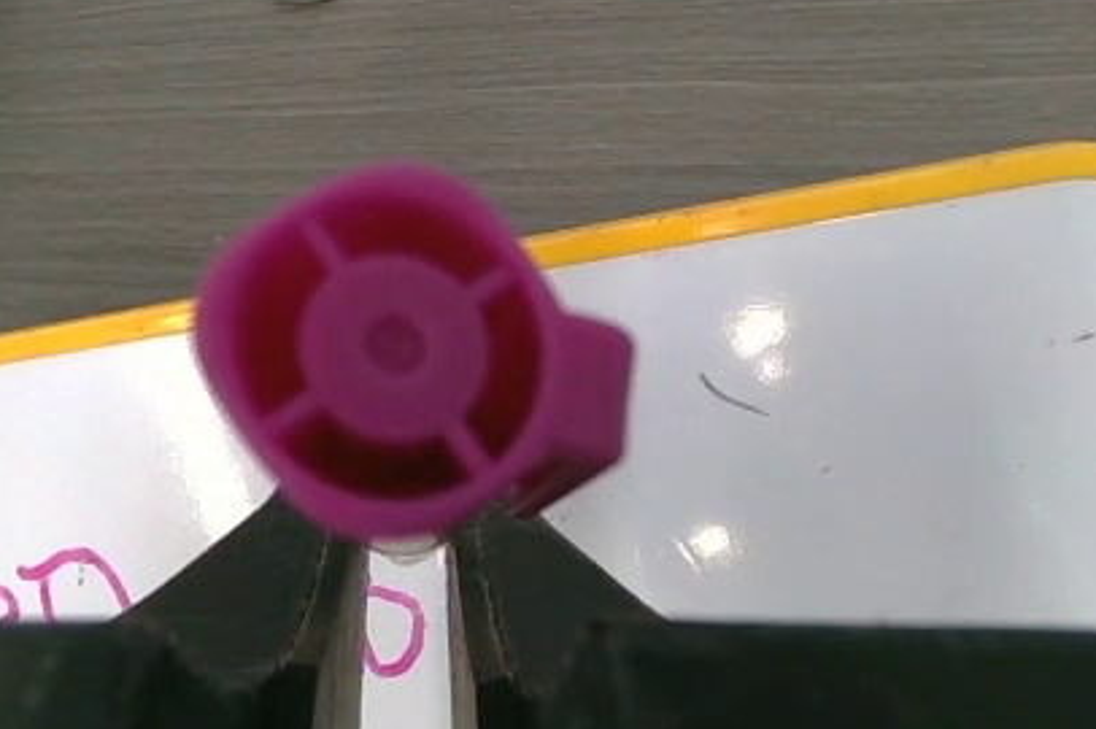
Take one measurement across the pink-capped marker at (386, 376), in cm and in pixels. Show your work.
Real size ~ 2.2 cm
Endpoints: (263, 459), (537, 276)
Size in the image = sqrt((537 - 263)**2 + (459 - 276)**2) = 329 px
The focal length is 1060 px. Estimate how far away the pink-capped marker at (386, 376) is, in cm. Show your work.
Distance from the camera = focal length * real size / size in the image = 1060 * 2.2 / 329 = 7.1 cm
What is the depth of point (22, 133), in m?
0.447
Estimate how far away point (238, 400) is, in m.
0.069
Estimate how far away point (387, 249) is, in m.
0.072
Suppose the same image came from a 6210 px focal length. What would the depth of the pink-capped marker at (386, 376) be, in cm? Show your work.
Distance from the camera = focal length * real size / size in the image = 6210 * 2.2 / 329 = 41.5 cm
